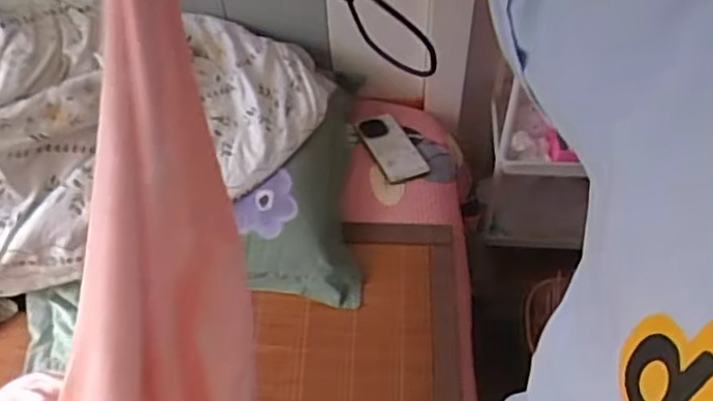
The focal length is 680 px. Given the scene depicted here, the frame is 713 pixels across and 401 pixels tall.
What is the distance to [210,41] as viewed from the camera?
107.9 centimetres

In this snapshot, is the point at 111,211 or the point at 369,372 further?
the point at 369,372

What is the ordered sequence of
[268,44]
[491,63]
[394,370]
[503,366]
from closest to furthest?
1. [394,370]
2. [268,44]
3. [491,63]
4. [503,366]

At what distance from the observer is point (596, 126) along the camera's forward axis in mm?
408

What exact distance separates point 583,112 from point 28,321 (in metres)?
0.860

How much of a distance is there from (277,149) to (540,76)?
605 millimetres

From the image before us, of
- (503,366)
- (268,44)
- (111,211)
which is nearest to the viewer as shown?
(111,211)

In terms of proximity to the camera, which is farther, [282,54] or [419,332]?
[282,54]

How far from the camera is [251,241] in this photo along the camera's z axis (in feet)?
3.281

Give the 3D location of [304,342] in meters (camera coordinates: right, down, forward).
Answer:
(-0.075, 0.204, 0.970)

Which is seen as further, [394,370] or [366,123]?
[366,123]

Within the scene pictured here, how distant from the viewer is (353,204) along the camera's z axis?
1.072 meters

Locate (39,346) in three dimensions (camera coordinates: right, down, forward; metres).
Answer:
(-0.454, 0.210, 0.968)

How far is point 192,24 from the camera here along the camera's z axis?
1070 millimetres

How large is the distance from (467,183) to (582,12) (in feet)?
2.756

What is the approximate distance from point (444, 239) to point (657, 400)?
0.746 m

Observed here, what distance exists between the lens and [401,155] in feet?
3.723

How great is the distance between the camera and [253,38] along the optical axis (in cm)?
106.4

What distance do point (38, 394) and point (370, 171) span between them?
1.918ft

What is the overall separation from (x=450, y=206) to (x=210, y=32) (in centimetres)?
47.3

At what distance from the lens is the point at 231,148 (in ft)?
3.335

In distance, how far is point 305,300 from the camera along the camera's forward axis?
100.3cm

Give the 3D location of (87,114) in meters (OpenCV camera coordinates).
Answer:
(-0.374, -0.120, 0.939)
